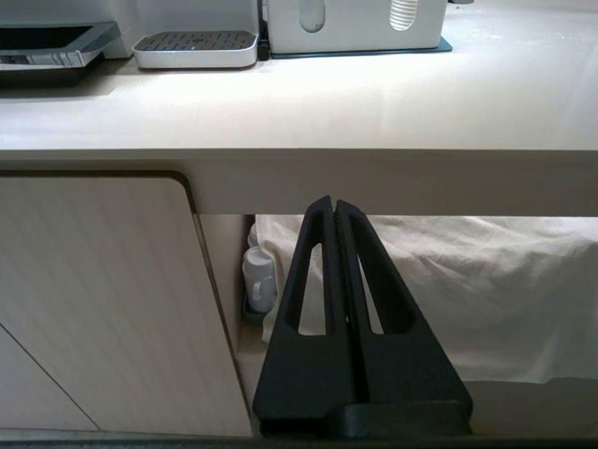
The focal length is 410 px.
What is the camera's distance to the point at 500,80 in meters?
0.575

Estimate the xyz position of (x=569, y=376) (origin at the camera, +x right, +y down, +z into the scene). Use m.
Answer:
(0.525, 0.295, 0.775)

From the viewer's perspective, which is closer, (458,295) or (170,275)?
(170,275)

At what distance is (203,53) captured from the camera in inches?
24.03

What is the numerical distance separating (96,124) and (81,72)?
155mm

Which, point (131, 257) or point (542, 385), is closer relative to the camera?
point (131, 257)

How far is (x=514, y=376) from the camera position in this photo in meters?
0.779

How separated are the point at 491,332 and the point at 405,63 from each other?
0.530 m

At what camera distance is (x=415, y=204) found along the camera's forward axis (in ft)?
1.640

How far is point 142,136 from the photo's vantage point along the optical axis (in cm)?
47.7

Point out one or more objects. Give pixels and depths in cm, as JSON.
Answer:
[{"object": "white cloth", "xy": [492, 293], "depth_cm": 75.8}]

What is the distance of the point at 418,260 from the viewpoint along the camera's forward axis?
2.502 feet

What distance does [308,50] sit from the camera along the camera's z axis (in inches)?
25.73

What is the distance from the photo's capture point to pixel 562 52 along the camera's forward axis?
0.650 metres

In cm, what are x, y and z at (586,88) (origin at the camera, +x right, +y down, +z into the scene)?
(39.1, -18.4, 54.8)

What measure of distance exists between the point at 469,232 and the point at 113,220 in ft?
2.056

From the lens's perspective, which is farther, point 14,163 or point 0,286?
point 0,286

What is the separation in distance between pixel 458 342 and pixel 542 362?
0.520 feet
